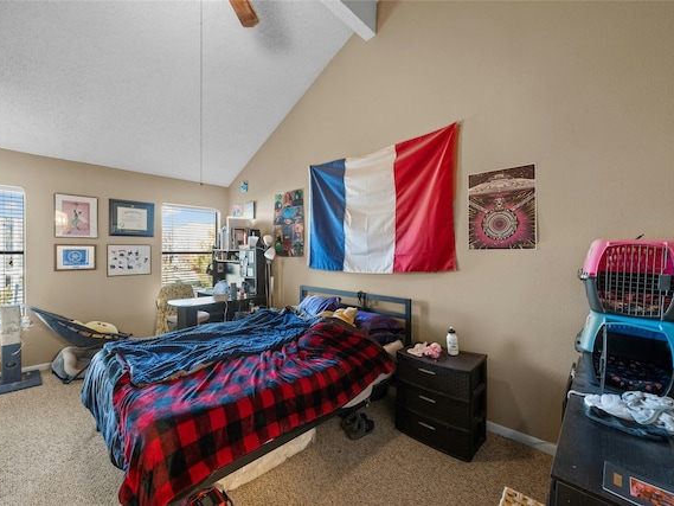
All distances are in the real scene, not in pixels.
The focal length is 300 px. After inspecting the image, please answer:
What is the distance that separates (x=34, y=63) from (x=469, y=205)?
363 cm

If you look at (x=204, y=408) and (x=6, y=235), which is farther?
(x=6, y=235)

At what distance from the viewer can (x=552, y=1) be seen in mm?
1963

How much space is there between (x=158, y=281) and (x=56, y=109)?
89.6 inches

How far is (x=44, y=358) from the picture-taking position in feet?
10.7

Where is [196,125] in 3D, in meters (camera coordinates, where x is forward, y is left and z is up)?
(3.40, 1.65, 1.49)

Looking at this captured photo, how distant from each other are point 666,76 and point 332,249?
2510 mm

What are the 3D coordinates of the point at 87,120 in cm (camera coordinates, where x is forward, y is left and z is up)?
(292, 256, 135)

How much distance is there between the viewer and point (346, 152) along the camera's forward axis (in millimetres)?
3061

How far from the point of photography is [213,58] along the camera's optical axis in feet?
9.11

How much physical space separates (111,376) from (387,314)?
82.5 inches

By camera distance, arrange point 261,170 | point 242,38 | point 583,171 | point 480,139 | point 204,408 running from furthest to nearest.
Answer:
point 261,170
point 242,38
point 480,139
point 583,171
point 204,408

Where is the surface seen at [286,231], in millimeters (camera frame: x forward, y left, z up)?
(3721, 652, 267)

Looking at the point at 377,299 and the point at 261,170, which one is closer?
the point at 377,299

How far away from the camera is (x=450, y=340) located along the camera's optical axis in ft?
7.19

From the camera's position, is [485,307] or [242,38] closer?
[485,307]

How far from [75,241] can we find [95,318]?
3.20 ft

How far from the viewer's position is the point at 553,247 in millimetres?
1995

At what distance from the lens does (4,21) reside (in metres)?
2.00

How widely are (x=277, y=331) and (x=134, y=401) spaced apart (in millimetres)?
1277

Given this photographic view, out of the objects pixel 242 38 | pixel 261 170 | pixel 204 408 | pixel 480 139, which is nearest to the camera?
pixel 204 408

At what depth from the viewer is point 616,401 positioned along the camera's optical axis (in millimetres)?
1136

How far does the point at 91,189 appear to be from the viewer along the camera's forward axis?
11.7 feet
